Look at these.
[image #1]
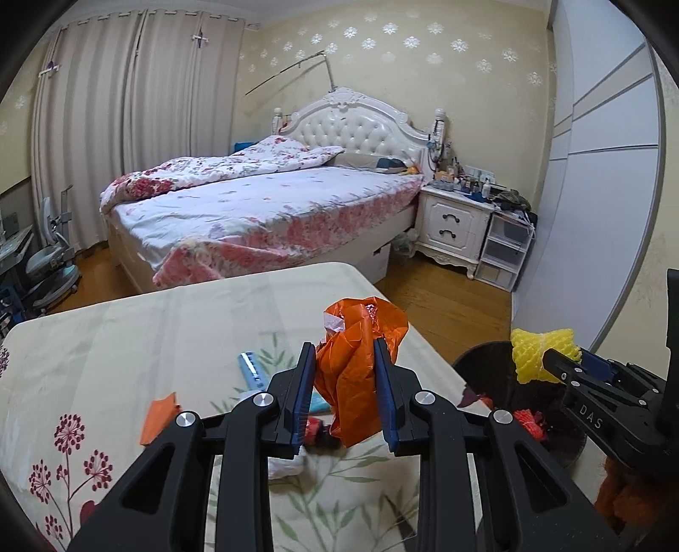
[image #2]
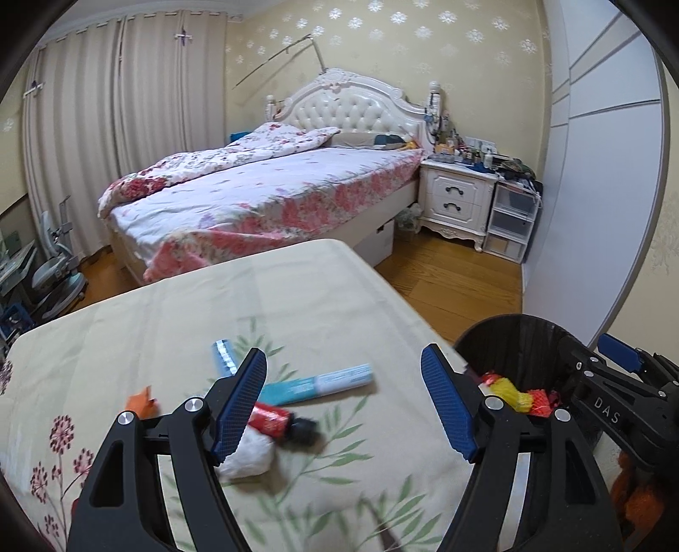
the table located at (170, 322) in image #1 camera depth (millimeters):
286
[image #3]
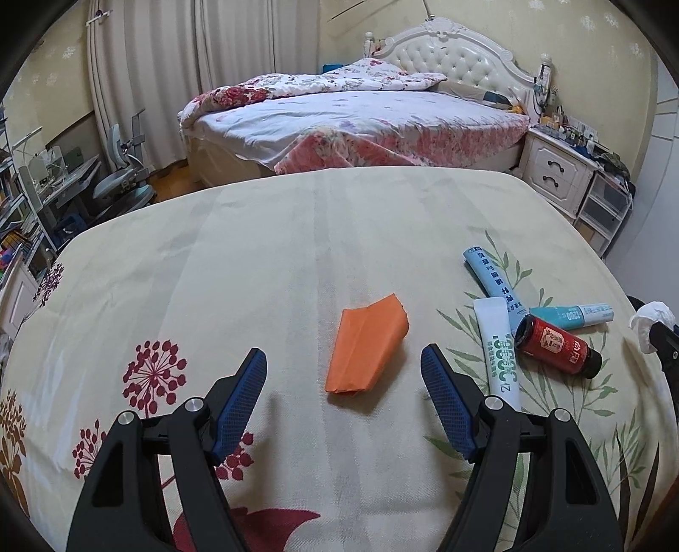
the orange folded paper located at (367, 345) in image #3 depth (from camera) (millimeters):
126
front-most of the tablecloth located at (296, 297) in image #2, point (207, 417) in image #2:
point (207, 417) in image #2
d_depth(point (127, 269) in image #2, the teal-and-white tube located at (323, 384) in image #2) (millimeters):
1387
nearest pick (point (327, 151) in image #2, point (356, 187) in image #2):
point (356, 187) in image #2
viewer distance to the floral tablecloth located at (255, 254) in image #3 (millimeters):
197
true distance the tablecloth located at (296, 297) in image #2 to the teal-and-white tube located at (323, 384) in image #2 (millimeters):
130
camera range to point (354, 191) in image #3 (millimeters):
260
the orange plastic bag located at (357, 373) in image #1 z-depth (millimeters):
106
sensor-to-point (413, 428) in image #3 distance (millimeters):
111
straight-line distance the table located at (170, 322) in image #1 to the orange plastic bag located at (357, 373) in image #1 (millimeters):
295
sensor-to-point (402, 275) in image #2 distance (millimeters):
1431
